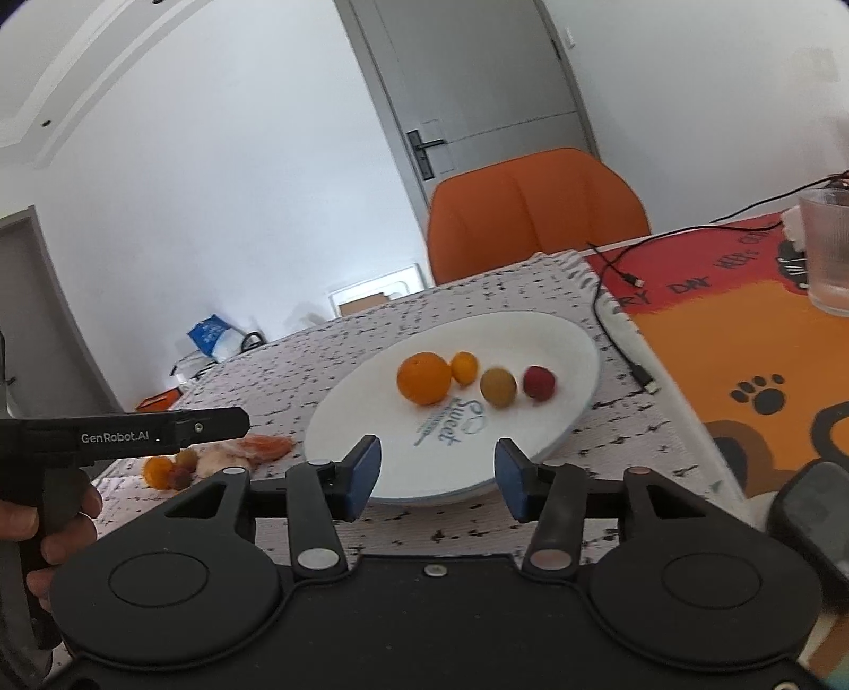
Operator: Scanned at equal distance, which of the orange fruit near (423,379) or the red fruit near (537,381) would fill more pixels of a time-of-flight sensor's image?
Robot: the orange fruit
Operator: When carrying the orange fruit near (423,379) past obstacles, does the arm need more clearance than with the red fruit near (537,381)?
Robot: yes
